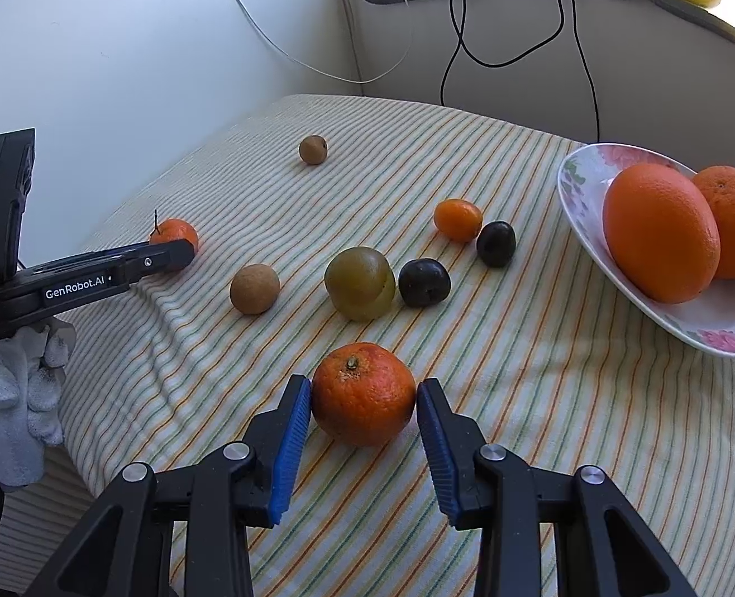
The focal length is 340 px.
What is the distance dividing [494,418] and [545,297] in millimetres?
71

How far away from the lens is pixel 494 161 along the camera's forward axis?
23.9cm

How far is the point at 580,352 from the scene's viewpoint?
5.20 inches

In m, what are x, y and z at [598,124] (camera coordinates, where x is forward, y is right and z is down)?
(0.358, 0.327, -0.245)

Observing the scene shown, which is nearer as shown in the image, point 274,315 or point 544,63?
point 274,315

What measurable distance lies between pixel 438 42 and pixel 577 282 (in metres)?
0.45

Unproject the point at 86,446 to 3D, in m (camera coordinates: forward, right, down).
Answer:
(0.139, -0.166, 0.088)

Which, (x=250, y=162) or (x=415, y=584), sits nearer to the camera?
(x=415, y=584)

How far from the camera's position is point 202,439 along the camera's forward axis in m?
0.14

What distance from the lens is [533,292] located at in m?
0.16

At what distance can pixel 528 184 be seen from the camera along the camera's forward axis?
0.22 m

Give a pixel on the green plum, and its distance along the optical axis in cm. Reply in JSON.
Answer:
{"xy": [361, 281], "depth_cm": 15.0}

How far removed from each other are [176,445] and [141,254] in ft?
0.36

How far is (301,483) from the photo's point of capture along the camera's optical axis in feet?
0.39

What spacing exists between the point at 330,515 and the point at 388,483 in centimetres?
2.5

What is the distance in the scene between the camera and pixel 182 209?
271mm

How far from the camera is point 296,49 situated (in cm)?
42.0

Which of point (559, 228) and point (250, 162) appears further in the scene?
point (250, 162)
